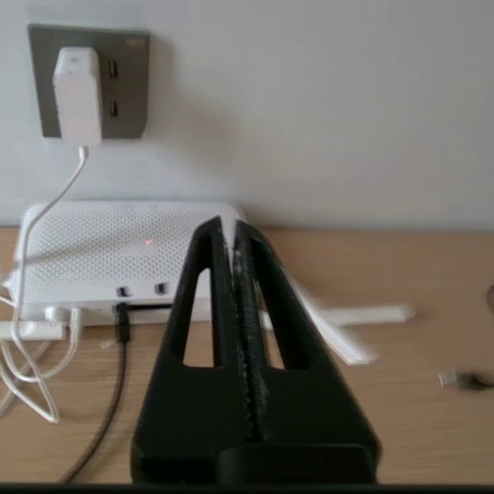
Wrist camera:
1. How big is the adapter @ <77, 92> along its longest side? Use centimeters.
6.8 centimeters.
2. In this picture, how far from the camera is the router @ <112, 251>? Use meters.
0.374 meters.
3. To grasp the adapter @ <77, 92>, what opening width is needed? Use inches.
1.3 inches.
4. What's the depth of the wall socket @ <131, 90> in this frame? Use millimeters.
342 millimeters.
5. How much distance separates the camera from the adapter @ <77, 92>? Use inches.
11.9 inches.
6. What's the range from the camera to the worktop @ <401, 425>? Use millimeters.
318 millimeters.
